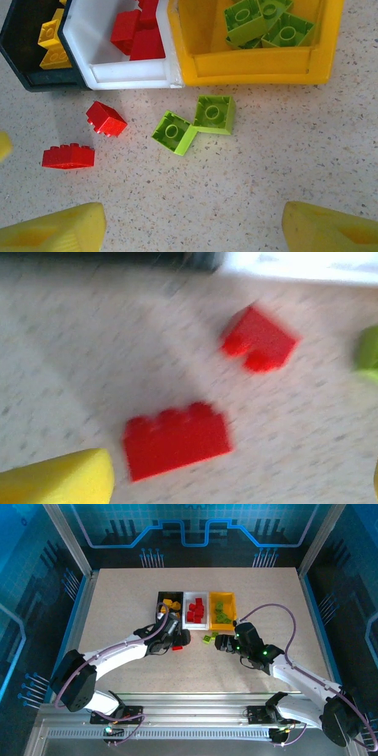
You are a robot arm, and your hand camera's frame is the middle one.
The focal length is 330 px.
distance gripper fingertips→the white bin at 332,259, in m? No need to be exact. 0.12m from the fingertips.
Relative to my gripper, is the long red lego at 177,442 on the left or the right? The answer is left.
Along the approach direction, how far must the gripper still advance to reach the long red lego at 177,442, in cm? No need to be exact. 4cm or so.
